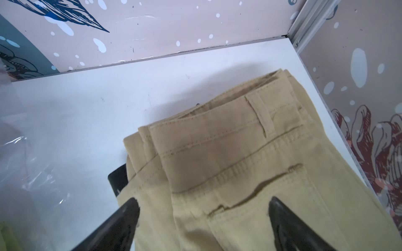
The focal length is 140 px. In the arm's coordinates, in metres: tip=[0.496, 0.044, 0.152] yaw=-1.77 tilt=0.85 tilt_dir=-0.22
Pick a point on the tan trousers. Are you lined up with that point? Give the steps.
Tan trousers: at (228, 152)
Going straight down, the gripper lands at: (201, 198)
Offset right in the picture ≈ 0.030 m
Offset up in the picture ≈ 0.044 m
Picture right, in the arm's axes = (cos(yaw), sin(yaw)) = (cos(-1.77), sin(-1.77)) = (-0.198, -0.980)
Picture up, in the arm's axes = (-sin(yaw), cos(yaw)) = (0.980, -0.198)
Move = offset right · picture right + offset up · picture up = 0.030 · (-0.198, -0.980) + 0.044 · (0.980, -0.198) = (0.037, -0.038) m
New position = tip + move = (0.496, 0.044) + (0.037, -0.038) = (0.533, 0.006) m
Length of the move = √(0.037² + (-0.038)²) = 0.053 m
Lined up (within 0.02 m)? 0.053 ≥ 0.02, so no
